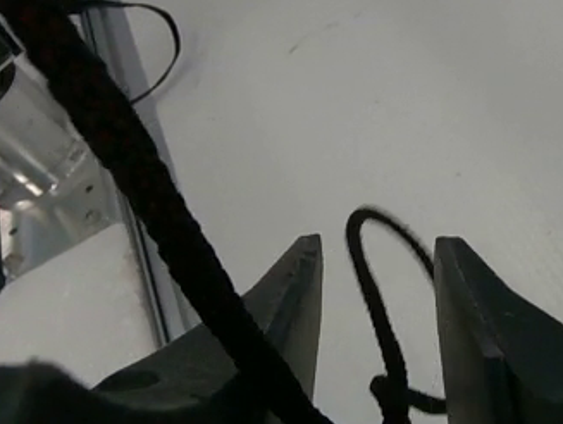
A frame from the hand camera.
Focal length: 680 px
### Find the distance between the spot at (395, 97) and the camera.
17.4 inches.

### Is the spot at (543, 257) more distant from the camera than 27 inches?
No.

### Assess if the spot at (408, 209) is at a larger distance from the camera than the spot at (138, 35).
No.

### Find which of the spot at (59, 209) and the spot at (431, 269) lies farther from the camera.
The spot at (59, 209).

### How far is the spot at (214, 62) from me, looking through this camera?
21.1 inches.

